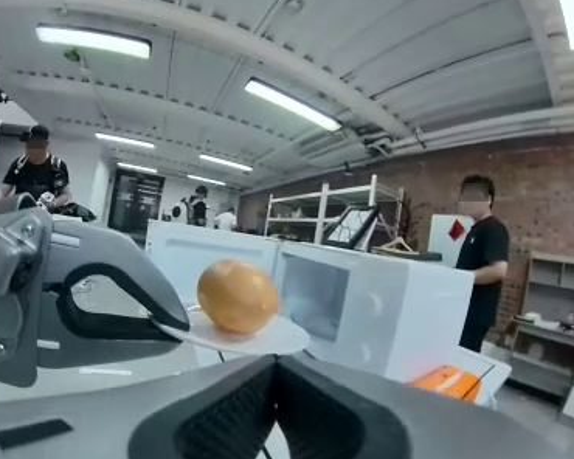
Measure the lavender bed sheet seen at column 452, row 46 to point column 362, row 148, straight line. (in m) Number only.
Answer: Not found
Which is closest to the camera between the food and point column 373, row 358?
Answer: food
